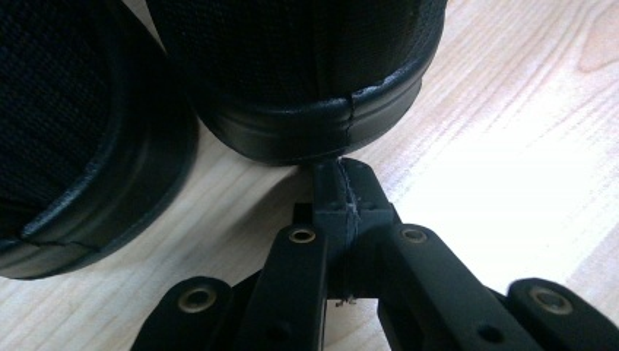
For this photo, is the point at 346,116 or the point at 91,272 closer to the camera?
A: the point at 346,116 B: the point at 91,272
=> A
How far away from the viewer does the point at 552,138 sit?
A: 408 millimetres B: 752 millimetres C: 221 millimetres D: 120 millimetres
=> D
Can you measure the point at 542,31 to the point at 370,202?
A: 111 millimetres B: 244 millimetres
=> A
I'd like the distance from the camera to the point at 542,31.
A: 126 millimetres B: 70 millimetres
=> A
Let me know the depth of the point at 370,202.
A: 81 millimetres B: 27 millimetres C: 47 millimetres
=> A
